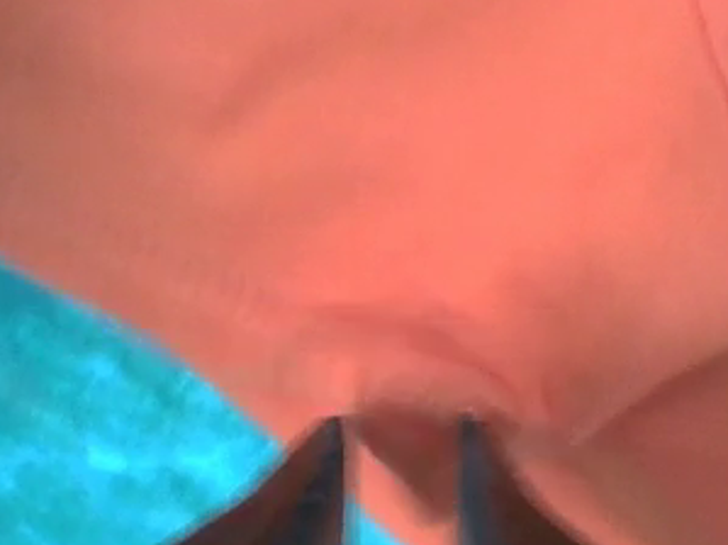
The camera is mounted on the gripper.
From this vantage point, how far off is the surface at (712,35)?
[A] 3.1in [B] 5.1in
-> [B]
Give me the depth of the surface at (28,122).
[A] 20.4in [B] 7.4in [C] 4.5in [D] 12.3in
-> [B]
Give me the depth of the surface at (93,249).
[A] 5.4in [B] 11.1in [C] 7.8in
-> [C]
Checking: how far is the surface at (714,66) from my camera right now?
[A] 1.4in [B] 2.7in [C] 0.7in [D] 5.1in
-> [D]
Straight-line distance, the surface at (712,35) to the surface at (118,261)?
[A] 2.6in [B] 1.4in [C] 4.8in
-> [C]
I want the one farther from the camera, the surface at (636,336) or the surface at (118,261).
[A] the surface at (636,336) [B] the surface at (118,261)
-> [B]
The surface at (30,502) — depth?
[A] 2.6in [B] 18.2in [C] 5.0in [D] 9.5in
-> [D]
